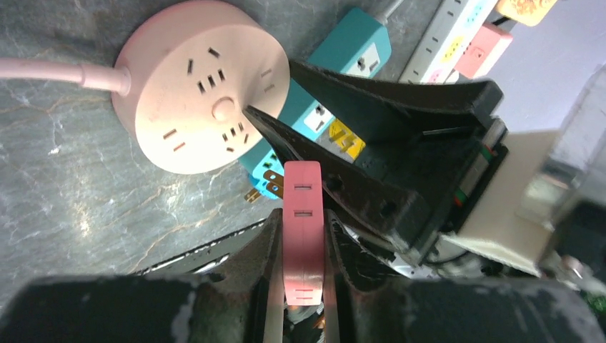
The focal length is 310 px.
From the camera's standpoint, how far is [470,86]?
0.141 metres

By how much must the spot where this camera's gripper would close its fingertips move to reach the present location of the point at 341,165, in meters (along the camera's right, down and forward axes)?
(0.018, -0.022, 0.004)

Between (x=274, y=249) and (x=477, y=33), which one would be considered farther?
(x=477, y=33)

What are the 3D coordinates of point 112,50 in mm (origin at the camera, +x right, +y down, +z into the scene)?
(-93, -58, 146)

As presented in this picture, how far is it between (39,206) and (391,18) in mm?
306

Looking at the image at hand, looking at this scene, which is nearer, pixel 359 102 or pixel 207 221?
pixel 359 102

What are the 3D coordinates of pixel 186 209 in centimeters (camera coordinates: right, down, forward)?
(-10.9, 3.3, 27.6)

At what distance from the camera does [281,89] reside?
0.204 metres

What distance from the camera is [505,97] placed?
26.35 inches

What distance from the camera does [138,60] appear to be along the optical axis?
0.140 metres

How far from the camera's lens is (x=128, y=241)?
0.829 feet

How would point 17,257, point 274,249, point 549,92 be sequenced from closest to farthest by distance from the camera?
point 274,249
point 17,257
point 549,92

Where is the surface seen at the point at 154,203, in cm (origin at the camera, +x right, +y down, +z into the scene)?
(-12.1, 2.4, 24.1)

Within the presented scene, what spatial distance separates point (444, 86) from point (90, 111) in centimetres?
18.0

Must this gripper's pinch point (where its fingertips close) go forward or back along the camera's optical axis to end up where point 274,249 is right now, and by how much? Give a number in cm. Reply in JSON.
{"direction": "back", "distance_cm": 5.0}

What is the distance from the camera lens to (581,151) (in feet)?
0.269

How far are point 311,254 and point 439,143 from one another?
0.088 m

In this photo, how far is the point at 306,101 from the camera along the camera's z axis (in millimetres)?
240

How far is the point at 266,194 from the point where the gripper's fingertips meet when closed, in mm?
190

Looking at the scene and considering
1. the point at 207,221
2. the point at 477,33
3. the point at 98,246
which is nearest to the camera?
the point at 98,246

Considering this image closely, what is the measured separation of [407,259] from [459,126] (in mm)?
66

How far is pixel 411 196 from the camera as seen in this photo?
0.125 m

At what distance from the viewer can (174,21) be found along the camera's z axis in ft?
0.465

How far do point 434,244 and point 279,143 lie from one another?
0.101 metres

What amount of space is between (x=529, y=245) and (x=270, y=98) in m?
0.158

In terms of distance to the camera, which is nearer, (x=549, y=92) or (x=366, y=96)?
(x=366, y=96)

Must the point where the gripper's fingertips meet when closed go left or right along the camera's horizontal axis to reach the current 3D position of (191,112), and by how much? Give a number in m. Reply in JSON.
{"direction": "left", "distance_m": 0.061}
